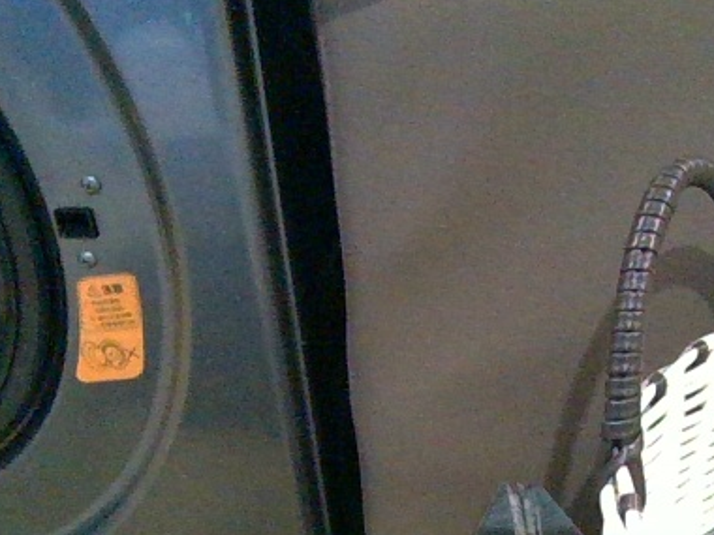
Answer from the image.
> What's the spatial distance between point (628, 186) and point (29, 327)?
[A] 14.6 centimetres
[B] 31.5 centimetres
[B]
> the depth at point (29, 327)?
[A] 41.4 centimetres
[B] 104.7 centimetres
[C] 65.9 centimetres
[D] 26.1 centimetres
[A]
> How far from point (660, 475) is point (380, 128)?
[A] 41.6 centimetres
[B] 28.5 centimetres
[C] 13.3 centimetres
[D] 19.5 centimetres
[D]
